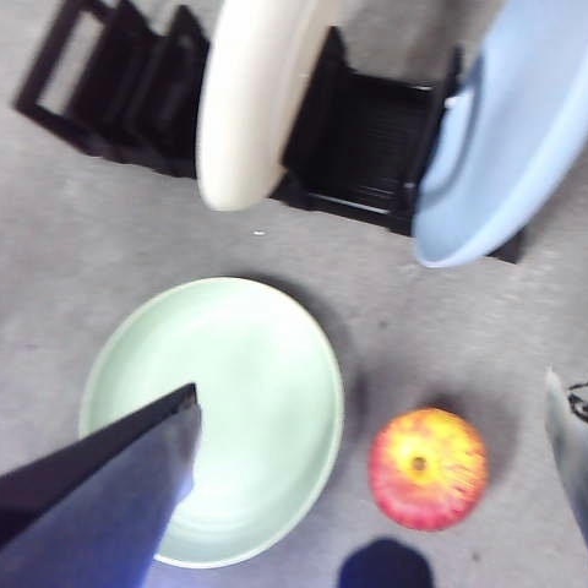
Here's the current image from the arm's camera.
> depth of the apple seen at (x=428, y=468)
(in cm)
31.3 centimetres
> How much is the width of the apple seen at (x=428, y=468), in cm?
6.8 centimetres
